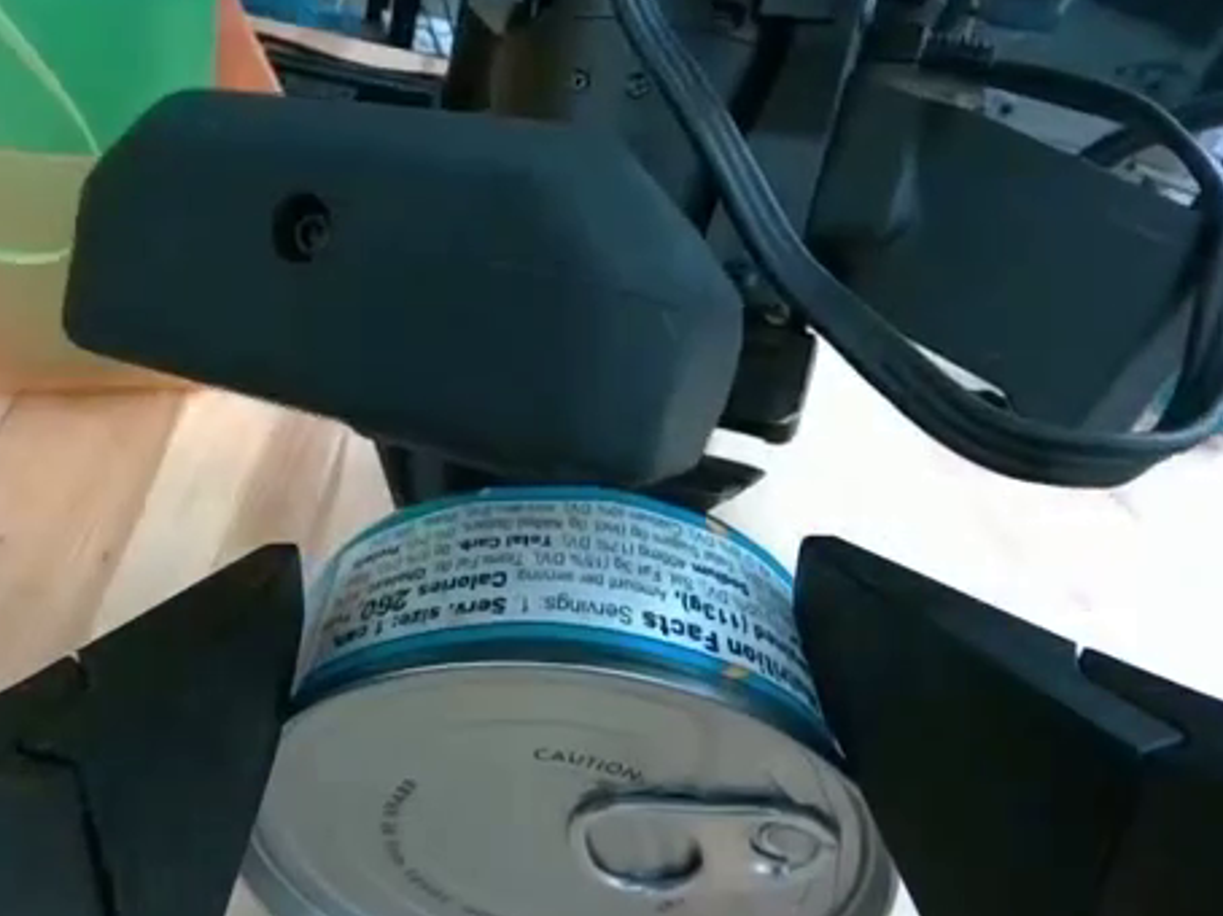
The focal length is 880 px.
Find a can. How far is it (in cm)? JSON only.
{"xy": [558, 771], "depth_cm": 9.8}
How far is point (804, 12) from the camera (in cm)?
12.0
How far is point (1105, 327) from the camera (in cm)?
11.4
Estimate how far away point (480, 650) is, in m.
0.090
